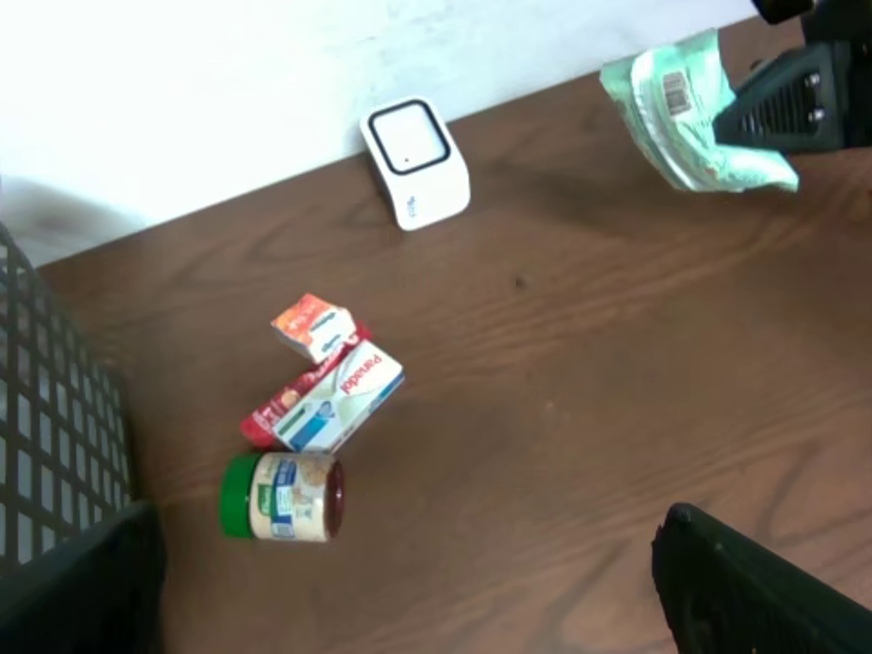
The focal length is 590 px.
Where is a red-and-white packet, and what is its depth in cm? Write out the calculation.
Position in the image: (260, 424)
Edges: (249, 440), (364, 326)
Apparent span = sqrt((364 - 249)**2 + (440 - 326)**2) = 162 px
True span ~ 15.4 cm
Distance from the camera = focal length * true span / apparent span = 590 * 15.4 / 162 = 56.1 cm
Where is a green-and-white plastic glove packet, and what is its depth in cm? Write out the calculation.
Position in the image: (667, 88)
Edges: (654, 49), (734, 192)
Apparent span = sqrt((734 - 654)**2 + (192 - 49)**2) = 164 px
True span ~ 10.4 cm
Distance from the camera = focal length * true span / apparent span = 590 * 10.4 / 164 = 37.4 cm
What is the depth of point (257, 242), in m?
0.679
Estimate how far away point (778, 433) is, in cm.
50.7
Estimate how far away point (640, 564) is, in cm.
46.1
